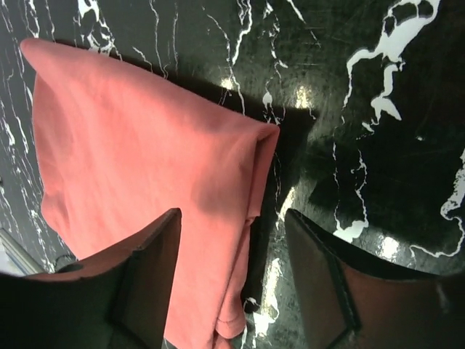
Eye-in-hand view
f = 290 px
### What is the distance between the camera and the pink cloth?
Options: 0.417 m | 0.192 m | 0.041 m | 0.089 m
0.192 m

